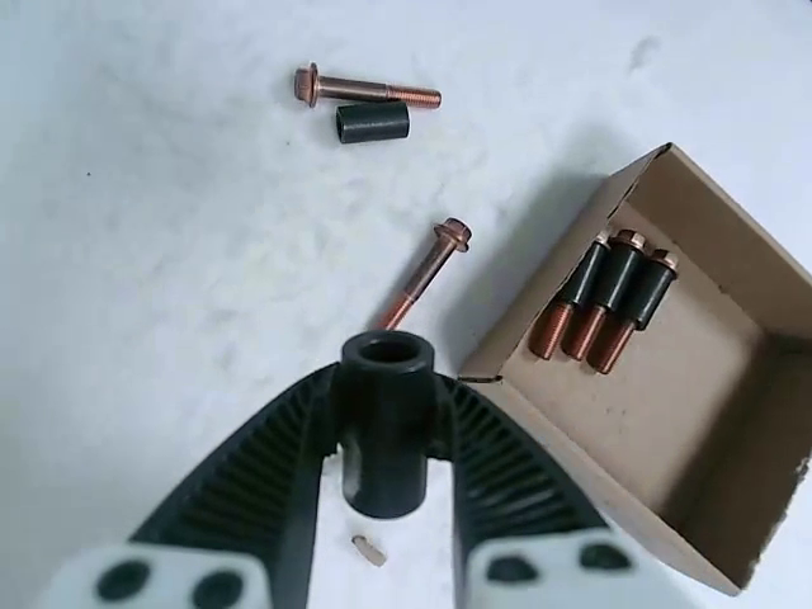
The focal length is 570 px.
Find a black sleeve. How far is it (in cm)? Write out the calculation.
Pixel: (385, 437)
Endpoints: (381, 330), (393, 517)
Apparent size = √((393 − 381)² + (517 − 330)²) = 187 px
Physical size ≈ 4.1 cm
Depth = focal length × physical size ÷ apparent size = 570 × 4.1 ÷ 187 = 12.5 cm
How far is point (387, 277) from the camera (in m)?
0.279
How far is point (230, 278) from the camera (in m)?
0.261
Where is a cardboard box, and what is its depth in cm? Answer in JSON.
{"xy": [692, 379], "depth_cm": 31.2}
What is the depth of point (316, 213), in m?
0.275
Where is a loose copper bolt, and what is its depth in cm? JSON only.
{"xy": [425, 274], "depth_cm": 27.6}
